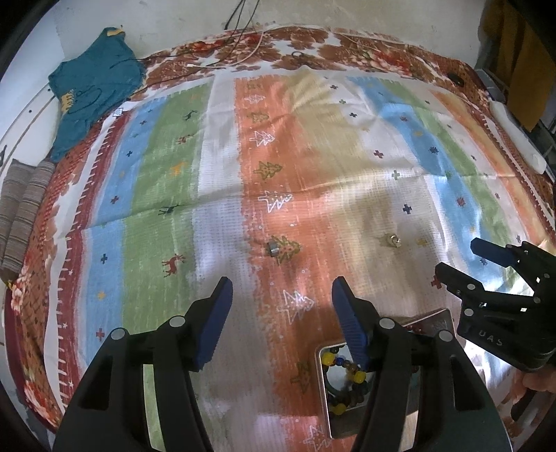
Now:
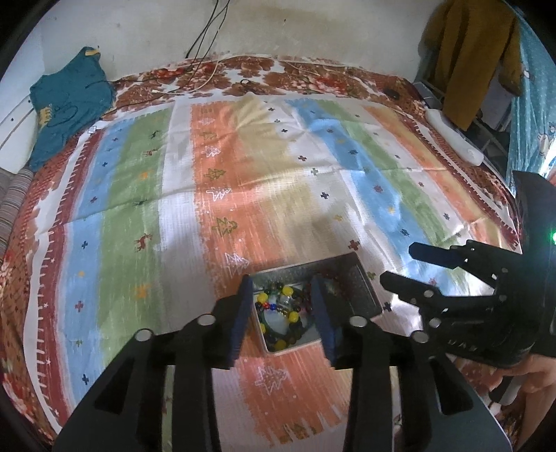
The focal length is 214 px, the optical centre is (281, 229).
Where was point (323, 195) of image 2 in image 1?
[406, 208]
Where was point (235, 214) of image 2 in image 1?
[297, 231]
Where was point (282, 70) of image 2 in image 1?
[338, 43]
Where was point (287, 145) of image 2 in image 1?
[359, 135]
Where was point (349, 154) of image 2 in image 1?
[429, 153]
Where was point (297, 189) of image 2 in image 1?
[376, 198]
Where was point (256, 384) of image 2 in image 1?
[305, 442]
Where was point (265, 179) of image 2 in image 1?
[336, 183]
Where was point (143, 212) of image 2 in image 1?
[172, 225]
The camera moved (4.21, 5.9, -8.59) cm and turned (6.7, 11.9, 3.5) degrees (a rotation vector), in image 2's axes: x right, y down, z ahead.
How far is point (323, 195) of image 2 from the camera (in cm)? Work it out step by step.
Same point in image 1: (406, 208)
Lens distortion: too large to triangulate
Estimated depth ≈ 39.9 cm
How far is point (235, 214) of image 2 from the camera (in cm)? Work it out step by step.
Same point in image 1: (297, 231)
Lens distortion: small
With the camera's turn undone = (297, 231) rotated by (-6.7, -11.9, -3.5) degrees = (253, 257)
Shift in y = 257 - 214 = 43 px
Pixels from centre = 257 - 229 = 28 px
Depth = (focal length × move down - pixels from centre × move ahead) / shift = (214 × 5.9 - 28 × (-8.59)) / 43 = (1262.6 - (-240.52)) / 43 = 1503.12 / 43 = 35.0 cm
